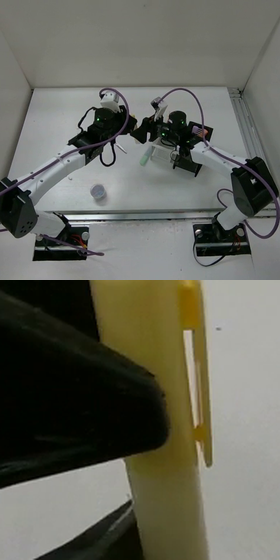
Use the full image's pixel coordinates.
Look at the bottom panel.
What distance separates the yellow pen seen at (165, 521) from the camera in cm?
roughly 11.3 cm

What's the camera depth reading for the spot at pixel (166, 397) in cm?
roughly 10.0 cm

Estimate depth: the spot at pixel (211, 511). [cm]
roughly 37.9 cm

